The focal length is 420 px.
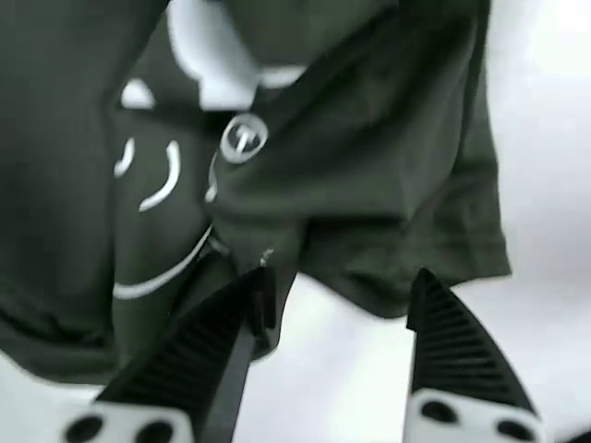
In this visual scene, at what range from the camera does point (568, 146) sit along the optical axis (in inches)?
6.35

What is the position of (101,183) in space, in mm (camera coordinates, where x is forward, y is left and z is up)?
(163, 76, 15)

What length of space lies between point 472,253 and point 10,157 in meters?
0.184

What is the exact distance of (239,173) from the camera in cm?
13.1

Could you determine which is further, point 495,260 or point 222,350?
point 495,260

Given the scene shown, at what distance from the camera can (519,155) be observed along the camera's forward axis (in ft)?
0.534

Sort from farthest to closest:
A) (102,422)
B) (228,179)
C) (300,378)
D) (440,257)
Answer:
(300,378), (440,257), (228,179), (102,422)

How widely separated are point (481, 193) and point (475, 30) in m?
0.059

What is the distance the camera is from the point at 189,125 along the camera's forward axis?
14.0 cm

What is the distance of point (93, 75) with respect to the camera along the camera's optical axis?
0.149m

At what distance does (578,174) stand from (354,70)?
105mm

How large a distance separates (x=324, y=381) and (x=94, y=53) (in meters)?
0.175

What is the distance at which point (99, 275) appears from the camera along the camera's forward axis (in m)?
0.176

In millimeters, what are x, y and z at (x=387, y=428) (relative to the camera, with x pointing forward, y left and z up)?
(222, -49, -110)

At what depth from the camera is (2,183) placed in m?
0.164

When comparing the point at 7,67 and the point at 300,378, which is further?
the point at 300,378

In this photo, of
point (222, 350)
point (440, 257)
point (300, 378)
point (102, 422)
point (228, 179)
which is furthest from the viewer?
point (300, 378)

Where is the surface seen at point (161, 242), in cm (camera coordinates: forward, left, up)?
(14.2, 4.6, -0.7)

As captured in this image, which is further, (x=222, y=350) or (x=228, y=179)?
(x=228, y=179)

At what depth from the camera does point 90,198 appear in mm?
166

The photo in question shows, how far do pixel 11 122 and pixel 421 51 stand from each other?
148mm

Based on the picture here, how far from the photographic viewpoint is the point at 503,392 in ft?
0.263

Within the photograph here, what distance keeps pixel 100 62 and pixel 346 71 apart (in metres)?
0.087
